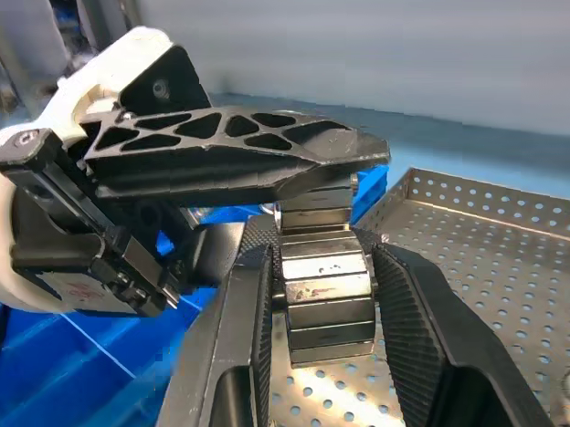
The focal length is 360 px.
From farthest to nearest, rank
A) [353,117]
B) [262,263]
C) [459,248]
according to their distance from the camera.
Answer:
[353,117] → [459,248] → [262,263]

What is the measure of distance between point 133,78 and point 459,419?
130mm

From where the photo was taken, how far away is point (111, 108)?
11.6 cm

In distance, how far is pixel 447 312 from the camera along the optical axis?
67 millimetres

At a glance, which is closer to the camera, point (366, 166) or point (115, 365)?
point (366, 166)

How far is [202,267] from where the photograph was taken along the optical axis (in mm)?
127

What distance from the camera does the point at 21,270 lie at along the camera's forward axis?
106 mm

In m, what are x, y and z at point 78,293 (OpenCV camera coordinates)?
(-0.063, 0.024, 0.108)

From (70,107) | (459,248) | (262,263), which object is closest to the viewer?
(262,263)

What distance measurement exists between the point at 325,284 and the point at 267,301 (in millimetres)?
21

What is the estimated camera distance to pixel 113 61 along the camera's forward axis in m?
0.128

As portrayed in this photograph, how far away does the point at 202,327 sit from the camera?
0.067 metres

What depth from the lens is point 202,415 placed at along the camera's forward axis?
53 millimetres

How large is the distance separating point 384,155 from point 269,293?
0.042 metres

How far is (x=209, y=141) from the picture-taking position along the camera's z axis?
81 mm

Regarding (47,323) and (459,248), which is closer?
(47,323)

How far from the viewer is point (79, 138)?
107 mm

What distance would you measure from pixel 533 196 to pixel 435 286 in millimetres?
341

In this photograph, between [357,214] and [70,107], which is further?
[357,214]

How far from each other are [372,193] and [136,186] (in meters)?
0.307

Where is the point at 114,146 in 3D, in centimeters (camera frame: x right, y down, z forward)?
(-4.4, -1.7, 9.3)

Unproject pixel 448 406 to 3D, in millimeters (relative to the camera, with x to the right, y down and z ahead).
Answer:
(28, 33, 62)

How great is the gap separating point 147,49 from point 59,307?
0.095 metres
